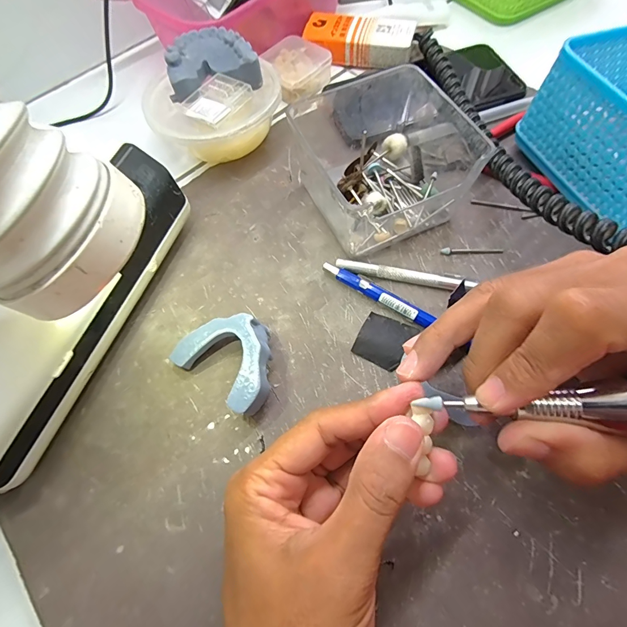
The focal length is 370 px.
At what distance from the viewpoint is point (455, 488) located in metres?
0.193

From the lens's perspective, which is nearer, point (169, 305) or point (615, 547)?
point (615, 547)

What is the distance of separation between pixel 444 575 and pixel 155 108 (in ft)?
1.138

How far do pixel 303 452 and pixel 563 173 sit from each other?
0.831ft

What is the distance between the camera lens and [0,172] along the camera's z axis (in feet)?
0.328

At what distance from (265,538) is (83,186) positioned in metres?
0.138

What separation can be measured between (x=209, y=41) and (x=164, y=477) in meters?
0.309

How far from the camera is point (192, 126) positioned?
0.862 ft

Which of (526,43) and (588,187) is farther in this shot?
(526,43)

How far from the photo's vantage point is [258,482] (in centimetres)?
14.8

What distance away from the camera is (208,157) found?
28.7 centimetres

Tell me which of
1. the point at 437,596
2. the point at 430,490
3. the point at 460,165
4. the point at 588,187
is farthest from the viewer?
the point at 460,165

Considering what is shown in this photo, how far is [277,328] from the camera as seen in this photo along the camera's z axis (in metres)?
0.237

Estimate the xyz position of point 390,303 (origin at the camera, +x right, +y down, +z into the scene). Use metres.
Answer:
(0.049, -0.007, 0.232)

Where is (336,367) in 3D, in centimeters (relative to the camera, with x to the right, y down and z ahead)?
(1.4, 3.3, 22.4)

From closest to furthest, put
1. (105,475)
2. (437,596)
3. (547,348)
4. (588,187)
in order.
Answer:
(547,348), (437,596), (105,475), (588,187)

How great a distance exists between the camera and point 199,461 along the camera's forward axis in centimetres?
20.5

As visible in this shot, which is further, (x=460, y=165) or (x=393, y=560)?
(x=460, y=165)

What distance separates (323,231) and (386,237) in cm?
4.7

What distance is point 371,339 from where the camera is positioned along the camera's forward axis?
22.6 centimetres

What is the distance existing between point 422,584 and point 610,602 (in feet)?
0.282

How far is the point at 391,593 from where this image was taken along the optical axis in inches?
6.89

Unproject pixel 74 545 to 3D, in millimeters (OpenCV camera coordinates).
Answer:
(-123, 120, 190)
